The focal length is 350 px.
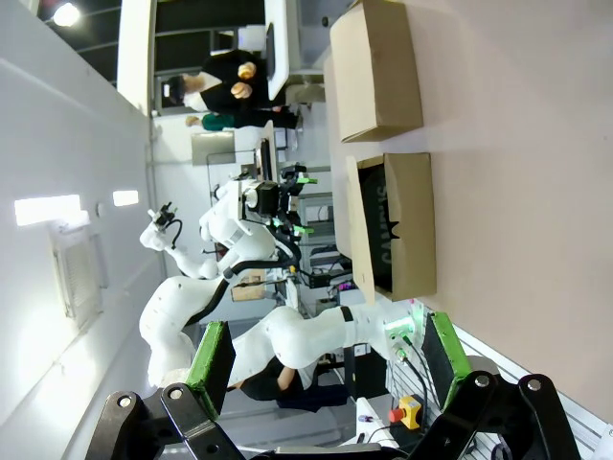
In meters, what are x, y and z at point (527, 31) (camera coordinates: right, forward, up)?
(0.249, 0.287, 0.233)

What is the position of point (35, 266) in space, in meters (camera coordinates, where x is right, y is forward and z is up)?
(-1.868, 1.889, -0.201)

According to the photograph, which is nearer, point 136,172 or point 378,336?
point 378,336

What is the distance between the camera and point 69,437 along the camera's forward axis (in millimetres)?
1836

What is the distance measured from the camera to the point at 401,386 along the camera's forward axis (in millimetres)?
990

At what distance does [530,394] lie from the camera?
3.18 inches

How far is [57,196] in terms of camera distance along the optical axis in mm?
2276

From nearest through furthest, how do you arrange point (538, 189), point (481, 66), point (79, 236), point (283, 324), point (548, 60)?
1. point (548, 60)
2. point (538, 189)
3. point (481, 66)
4. point (283, 324)
5. point (79, 236)

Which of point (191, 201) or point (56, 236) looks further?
point (191, 201)

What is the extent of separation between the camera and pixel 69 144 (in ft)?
8.142

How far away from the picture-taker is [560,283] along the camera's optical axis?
307mm

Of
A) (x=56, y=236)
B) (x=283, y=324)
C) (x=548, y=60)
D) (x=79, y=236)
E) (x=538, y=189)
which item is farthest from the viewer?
(x=79, y=236)

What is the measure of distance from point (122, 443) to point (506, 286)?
17.61 inches

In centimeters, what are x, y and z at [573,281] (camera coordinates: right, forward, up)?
(27.9, 28.9, -4.6)

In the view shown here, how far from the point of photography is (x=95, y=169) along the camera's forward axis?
3047mm

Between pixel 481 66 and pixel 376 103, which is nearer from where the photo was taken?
pixel 481 66

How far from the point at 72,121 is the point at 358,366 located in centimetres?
308.1

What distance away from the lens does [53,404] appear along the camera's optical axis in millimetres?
1765

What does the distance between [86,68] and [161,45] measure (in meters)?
2.321

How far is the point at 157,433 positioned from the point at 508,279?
430mm

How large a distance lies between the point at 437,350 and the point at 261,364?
791 mm

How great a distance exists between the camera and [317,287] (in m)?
2.430

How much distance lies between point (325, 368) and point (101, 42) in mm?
5340
